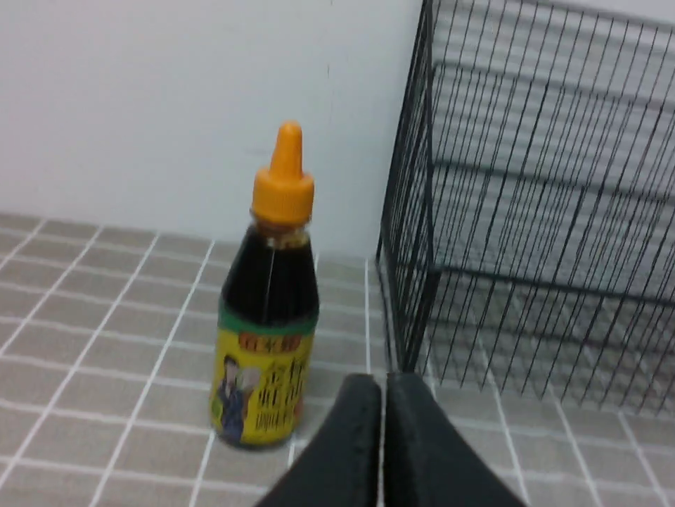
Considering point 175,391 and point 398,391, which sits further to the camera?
point 175,391

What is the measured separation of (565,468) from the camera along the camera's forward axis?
16.08 inches

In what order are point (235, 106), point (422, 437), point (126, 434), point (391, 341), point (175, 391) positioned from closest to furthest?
point (422, 437) → point (126, 434) → point (175, 391) → point (391, 341) → point (235, 106)

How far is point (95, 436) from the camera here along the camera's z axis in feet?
1.212

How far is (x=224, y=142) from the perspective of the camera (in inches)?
22.09

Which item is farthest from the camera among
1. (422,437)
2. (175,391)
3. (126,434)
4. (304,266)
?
(175,391)

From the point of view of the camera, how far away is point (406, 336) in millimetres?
405

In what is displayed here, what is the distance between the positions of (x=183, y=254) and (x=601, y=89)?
15.59 inches

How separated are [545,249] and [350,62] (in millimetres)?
266

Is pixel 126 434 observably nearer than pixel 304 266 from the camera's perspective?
No

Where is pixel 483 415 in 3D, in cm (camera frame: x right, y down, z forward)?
(10.3, 11.4, 44.1)

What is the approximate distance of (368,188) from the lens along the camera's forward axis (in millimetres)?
587

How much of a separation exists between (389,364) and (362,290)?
0.106 metres

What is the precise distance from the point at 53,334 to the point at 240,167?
212 mm

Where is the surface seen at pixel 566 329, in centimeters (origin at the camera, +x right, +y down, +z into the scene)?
(20.3, 6.7, 55.3)

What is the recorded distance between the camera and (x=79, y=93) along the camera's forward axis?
537mm

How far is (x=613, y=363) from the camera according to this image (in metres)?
0.529

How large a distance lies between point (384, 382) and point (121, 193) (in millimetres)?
301

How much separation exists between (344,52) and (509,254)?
9.95 inches

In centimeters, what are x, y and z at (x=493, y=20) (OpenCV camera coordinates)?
(12.7, -18.9, 51.5)

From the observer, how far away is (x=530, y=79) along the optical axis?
0.543 meters

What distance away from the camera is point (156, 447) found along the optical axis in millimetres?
369
